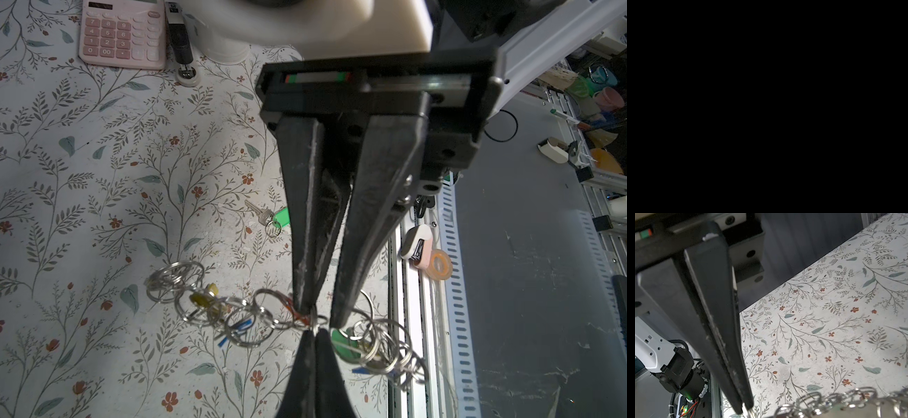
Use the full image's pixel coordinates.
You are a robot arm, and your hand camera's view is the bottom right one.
**Determine the additional camera distance of pixel (x=682, y=365) over pixel (x=700, y=290). Answer in mm.**
321 millimetres.

**How far is pixel (x=661, y=293) from pixel (x=682, y=365) in mm?**
381 millimetres.

**What's the depth of pixel (x=661, y=293) in this frame in mm?**
80 millimetres.

**How much distance separates the camera from pixel (x=829, y=320) in mm?**
463 millimetres.

**In this picture, how far from the camera is pixel (x=855, y=324) in mm?**
419 millimetres.

**Let me know the depth of pixel (x=901, y=263). Answer in mm.**
490 millimetres.

**What's the distance from my viewpoint to pixel (x=838, y=215) in mm?**
726 millimetres.

